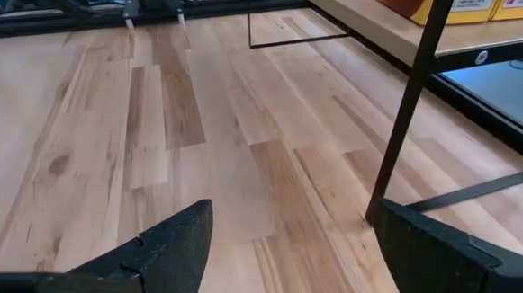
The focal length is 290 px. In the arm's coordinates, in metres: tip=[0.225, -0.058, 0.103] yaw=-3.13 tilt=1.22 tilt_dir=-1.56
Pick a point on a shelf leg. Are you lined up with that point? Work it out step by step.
Shelf leg: pixel (421, 68)
Going straight down, the gripper lands: below the picture
Gap right in the picture ≈ 0.072 m
Gap up in the picture ≈ 0.077 m
Picture right, in the arm's axes = (cos(yaw), sin(yaw)) = (cos(-3.13), sin(-3.13)) = (-1.000, -0.012)
Picture up, in the arm's axes = (-sin(yaw), cos(yaw)) = (0.012, -1.000)
Move = gap right × picture right + gap up × picture up = 0.072 × (-1.000, -0.012) + 0.077 × (0.012, -1.000) = (-0.071, -0.078) m
New position = tip + move = (0.225, -0.058) + (-0.071, -0.078) = (0.154, -0.136) m
Length of the move = √((-0.071)² + (-0.078)²) = 0.105 m
Lined up (within 0.02 m)? 0.105 ≥ 0.02, so no
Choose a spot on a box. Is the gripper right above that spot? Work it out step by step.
Box: pixel (467, 14)
Going straight down, the gripper lands: below the picture
Gap right in the picture ≈ 0.112 m
Gap up in the picture ≈ 0.123 m
Picture right, in the arm's axes = (cos(yaw), sin(yaw)) = (cos(-3.13), sin(-3.13)) = (-1.000, -0.012)
Picture up, in the arm's axes = (-sin(yaw), cos(yaw)) = (0.012, -1.000)
Move = gap right × picture right + gap up × picture up = 0.112 × (-1.000, -0.012) + 0.123 × (0.012, -1.000) = (-0.111, -0.124) m
New position = tip + move = (0.225, -0.058) + (-0.111, -0.124) = (0.114, -0.182) m
Length of the move = √((-0.111)² + (-0.124)²) = 0.166 m
Lined up (within 0.02 m)? 0.166 ≥ 0.02, so no
